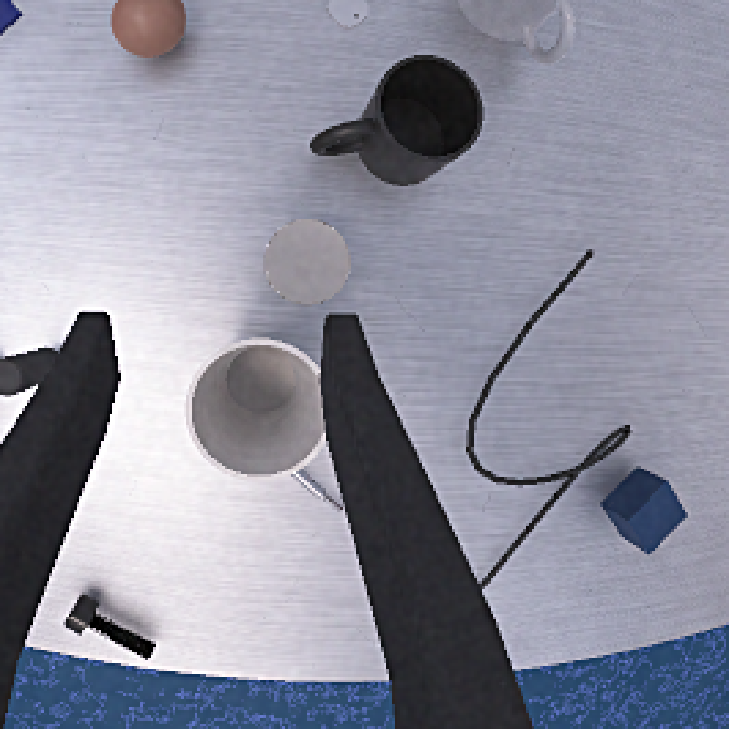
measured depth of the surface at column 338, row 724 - 54.0 inches.
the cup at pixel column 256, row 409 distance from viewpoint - 15.9 inches.
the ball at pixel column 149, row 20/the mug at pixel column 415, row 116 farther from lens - The mug.
